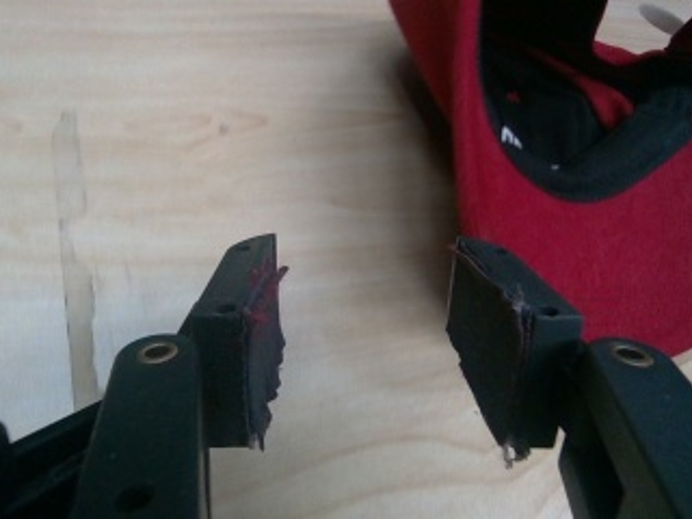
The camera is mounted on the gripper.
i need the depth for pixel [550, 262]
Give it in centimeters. About 20.0 centimeters
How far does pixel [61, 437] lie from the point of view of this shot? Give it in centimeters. About 6.3 centimeters
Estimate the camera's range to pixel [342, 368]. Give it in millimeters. About 160 millimeters
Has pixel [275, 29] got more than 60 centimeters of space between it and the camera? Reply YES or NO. NO
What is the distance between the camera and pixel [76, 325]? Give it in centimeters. About 14.2 centimeters
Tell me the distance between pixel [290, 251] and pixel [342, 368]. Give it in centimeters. About 4.9 centimeters
